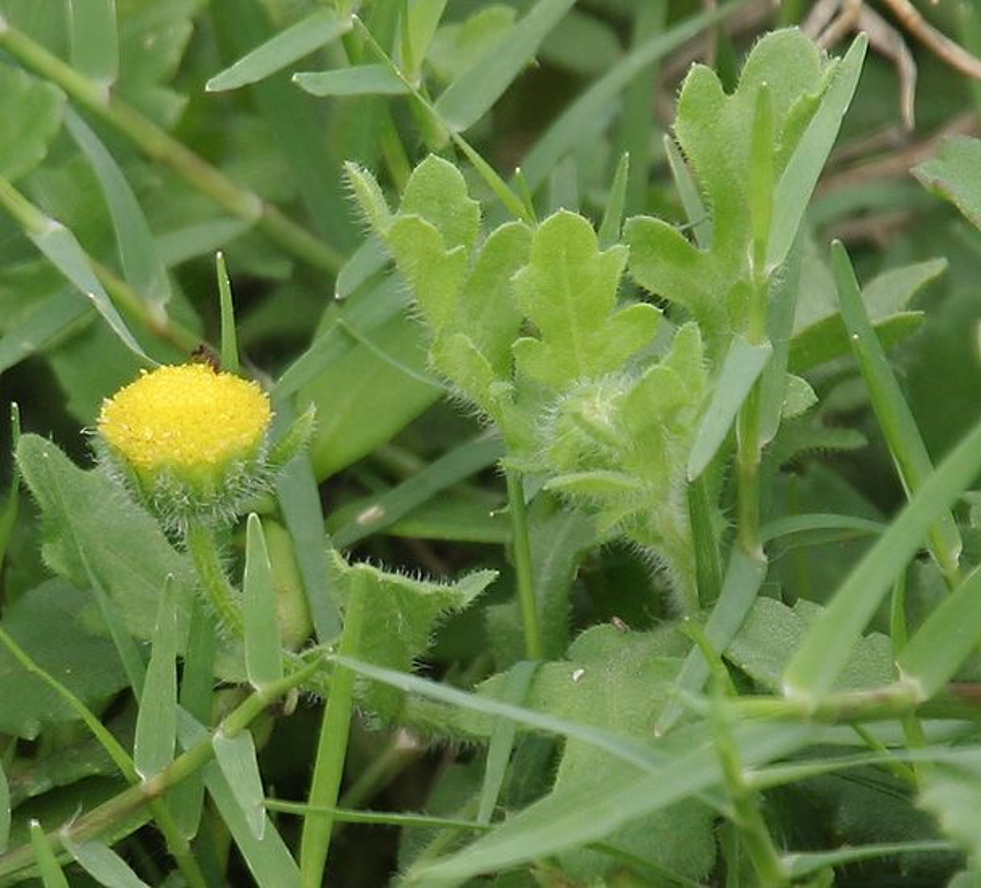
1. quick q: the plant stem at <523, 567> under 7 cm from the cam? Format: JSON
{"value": false}
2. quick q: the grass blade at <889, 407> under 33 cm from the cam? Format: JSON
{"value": true}
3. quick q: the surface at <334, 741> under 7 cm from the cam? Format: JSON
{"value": false}
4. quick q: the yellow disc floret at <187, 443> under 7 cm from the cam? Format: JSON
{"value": false}
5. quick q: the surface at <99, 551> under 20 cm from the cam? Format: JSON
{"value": true}
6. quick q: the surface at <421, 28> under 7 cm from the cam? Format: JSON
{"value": false}
